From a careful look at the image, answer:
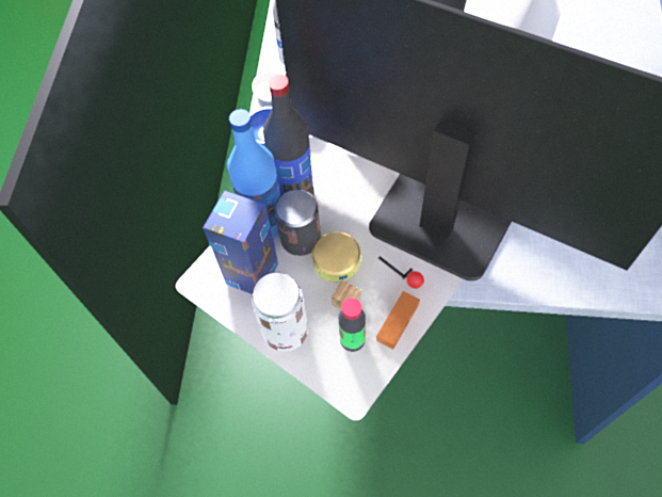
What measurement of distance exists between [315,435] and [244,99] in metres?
1.260

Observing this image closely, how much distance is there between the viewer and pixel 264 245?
1.094 metres

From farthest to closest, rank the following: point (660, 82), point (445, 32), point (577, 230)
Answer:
point (577, 230) → point (445, 32) → point (660, 82)

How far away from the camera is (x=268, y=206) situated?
1134 mm

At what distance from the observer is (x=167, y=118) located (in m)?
1.704

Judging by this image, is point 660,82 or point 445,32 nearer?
point 660,82

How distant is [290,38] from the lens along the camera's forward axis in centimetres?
102.0

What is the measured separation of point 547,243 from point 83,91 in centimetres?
87.9

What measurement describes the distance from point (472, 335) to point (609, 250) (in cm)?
100.5

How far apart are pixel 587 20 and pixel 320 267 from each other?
80.9cm

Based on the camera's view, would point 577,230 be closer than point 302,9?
No

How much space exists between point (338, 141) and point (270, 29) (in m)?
0.450

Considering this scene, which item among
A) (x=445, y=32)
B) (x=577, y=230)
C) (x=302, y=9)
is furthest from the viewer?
(x=577, y=230)

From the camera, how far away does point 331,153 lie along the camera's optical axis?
1.315 metres

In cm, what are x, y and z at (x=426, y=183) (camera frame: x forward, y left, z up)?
(109.8, -15.4, 10.4)

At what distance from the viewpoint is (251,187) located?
1.072m

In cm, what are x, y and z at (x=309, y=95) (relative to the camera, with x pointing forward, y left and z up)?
(111.3, 3.5, 25.2)

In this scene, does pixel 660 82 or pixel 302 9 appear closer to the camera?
pixel 660 82

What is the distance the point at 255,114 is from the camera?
1338 millimetres

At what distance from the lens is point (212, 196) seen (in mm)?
2204

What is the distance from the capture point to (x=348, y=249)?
3.844 ft

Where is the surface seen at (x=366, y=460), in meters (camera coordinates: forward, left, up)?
(1.852, -0.095, -0.578)

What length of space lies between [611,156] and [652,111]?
9.7cm
